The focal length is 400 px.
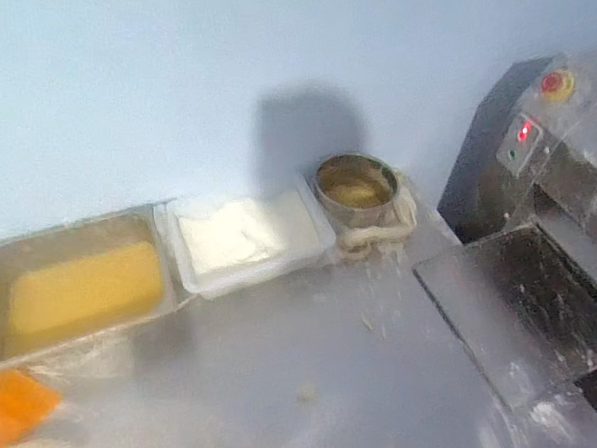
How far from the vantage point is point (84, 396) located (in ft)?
2.396

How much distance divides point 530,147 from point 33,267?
1.030m

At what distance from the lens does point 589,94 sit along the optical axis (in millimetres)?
693

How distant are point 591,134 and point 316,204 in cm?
55.9

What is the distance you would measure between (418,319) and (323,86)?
54.7cm

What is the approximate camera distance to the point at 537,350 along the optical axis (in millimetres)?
771

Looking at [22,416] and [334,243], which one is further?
[334,243]

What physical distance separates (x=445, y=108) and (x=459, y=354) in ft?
1.981

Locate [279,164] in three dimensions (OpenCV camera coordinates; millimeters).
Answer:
(-43, -138, 928)

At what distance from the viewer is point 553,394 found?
2.344 feet

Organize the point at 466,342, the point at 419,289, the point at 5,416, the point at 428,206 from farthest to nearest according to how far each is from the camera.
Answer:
the point at 428,206, the point at 419,289, the point at 466,342, the point at 5,416

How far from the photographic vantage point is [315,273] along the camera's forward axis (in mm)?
878

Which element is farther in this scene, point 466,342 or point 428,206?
point 428,206

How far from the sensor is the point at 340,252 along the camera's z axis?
88.6 cm

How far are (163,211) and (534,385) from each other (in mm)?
813

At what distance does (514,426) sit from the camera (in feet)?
2.253

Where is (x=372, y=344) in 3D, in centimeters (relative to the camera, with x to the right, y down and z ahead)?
(14.9, 24.2, 79.1)

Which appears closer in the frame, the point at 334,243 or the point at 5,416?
the point at 5,416

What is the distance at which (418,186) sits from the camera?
102.7 centimetres

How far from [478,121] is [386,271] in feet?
1.523

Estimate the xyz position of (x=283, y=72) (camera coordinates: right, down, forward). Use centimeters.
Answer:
(-3.1, -33.1, 87.6)

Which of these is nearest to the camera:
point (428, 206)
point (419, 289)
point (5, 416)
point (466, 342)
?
point (5, 416)

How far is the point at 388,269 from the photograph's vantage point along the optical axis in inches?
35.00
